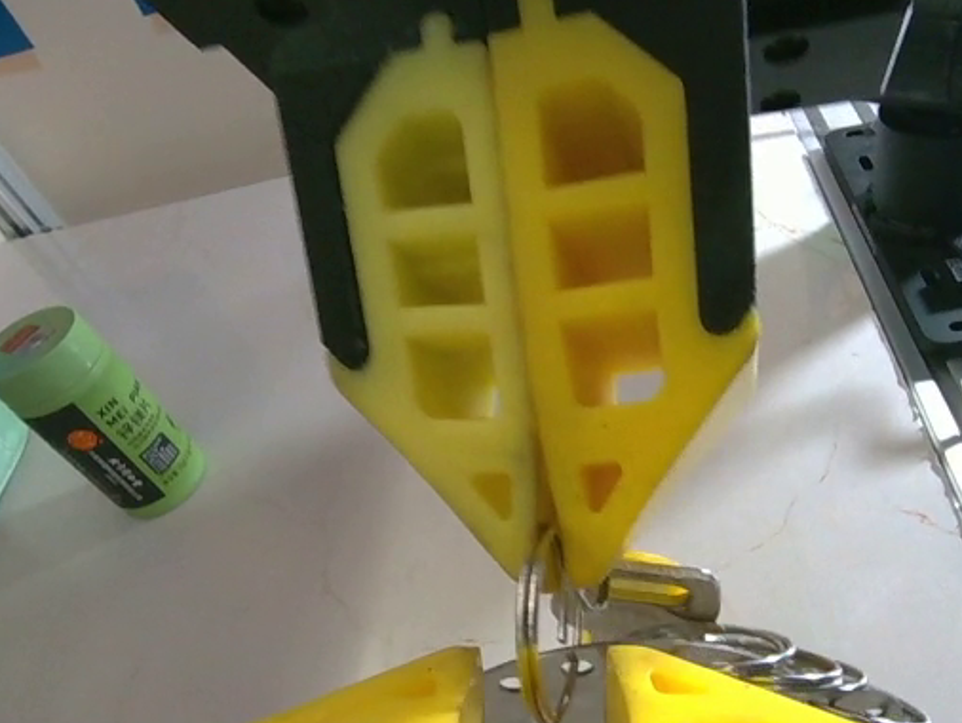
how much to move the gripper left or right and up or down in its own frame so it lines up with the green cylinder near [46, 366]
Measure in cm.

Move 21.5 cm left and 5.2 cm down.

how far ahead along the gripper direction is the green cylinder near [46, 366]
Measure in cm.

22.9 cm ahead.

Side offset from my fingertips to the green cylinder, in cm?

21.5 cm left, more or less.

